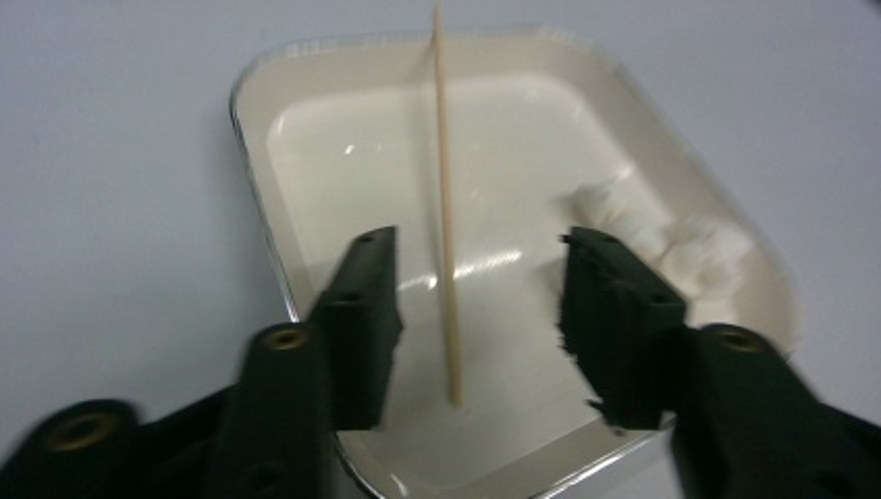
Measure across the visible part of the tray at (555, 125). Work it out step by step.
Physical size: about 15.4 cm
Opposite edges: (447, 48), (601, 466)
Size in the image = sqrt((601 - 447)^2 + (466 - 48)^2) = 445 px
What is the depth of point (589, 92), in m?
0.19
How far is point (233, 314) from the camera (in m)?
0.12
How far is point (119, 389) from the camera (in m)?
0.11
